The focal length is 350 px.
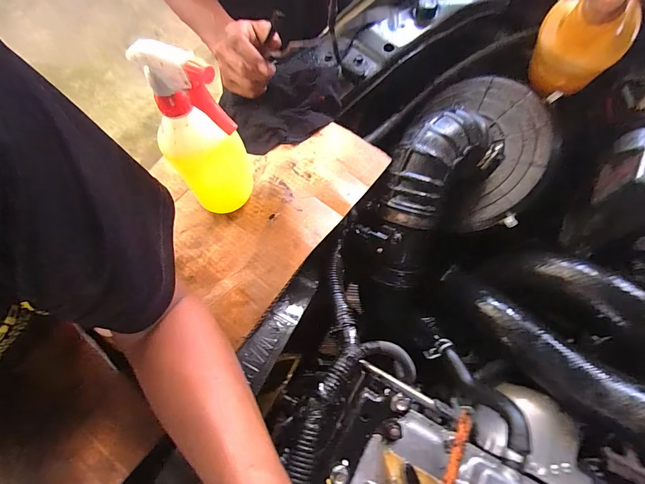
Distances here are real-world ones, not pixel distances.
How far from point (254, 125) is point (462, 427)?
442mm

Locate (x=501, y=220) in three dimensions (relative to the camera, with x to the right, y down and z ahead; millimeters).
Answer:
(238, -28, 465)

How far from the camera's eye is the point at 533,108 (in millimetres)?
474

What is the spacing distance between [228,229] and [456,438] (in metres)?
0.35

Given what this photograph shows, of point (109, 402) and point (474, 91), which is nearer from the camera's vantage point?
point (109, 402)

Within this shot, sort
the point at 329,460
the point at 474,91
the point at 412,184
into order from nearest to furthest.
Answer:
the point at 329,460, the point at 412,184, the point at 474,91

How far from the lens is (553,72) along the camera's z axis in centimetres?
41.4

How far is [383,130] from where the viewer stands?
558mm

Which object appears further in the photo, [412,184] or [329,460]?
[412,184]

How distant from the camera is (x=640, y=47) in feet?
1.59

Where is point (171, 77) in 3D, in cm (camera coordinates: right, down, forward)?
(-11.5, -12.6, 26.8)

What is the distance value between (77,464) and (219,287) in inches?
7.92

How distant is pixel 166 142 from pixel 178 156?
20 millimetres

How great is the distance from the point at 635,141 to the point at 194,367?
511 millimetres

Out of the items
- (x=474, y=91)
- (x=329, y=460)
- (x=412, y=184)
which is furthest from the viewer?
(x=474, y=91)

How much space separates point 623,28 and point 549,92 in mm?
116

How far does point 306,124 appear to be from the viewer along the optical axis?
47.5 cm

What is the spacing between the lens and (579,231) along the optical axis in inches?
19.10

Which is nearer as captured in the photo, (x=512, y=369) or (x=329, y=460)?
(x=329, y=460)

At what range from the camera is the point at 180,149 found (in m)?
0.35

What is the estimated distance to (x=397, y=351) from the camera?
1.296ft

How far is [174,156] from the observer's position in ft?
1.16

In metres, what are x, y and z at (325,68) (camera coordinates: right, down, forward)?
(0.004, -0.237, 0.477)
